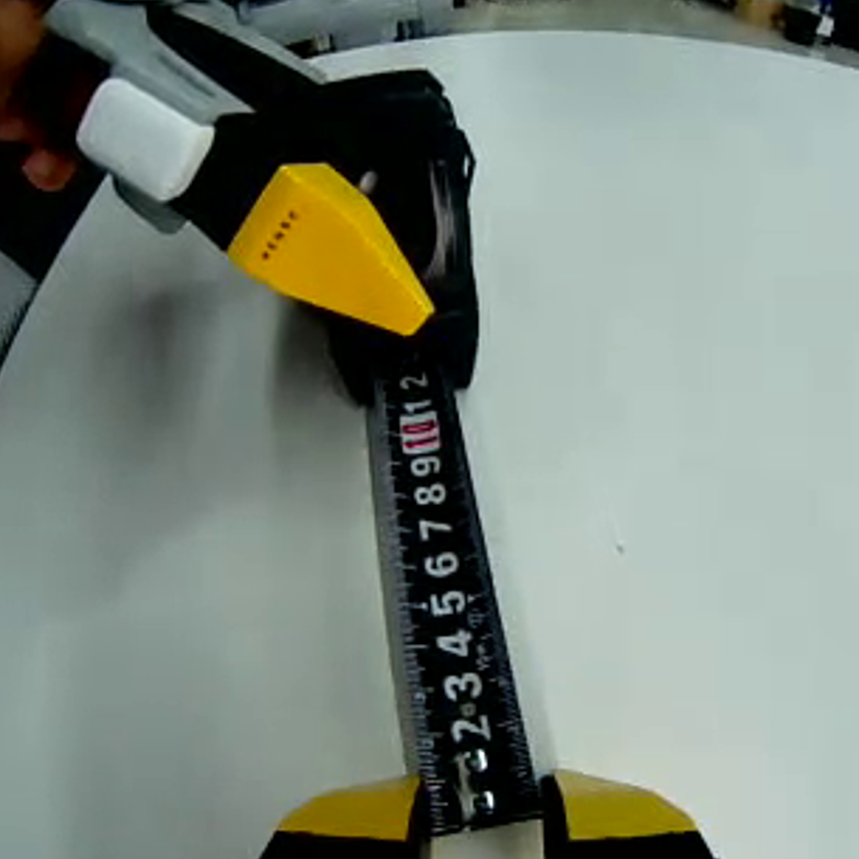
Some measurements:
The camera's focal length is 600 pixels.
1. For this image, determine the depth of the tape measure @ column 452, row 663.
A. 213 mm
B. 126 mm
B
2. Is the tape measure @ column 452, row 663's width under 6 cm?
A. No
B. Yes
B
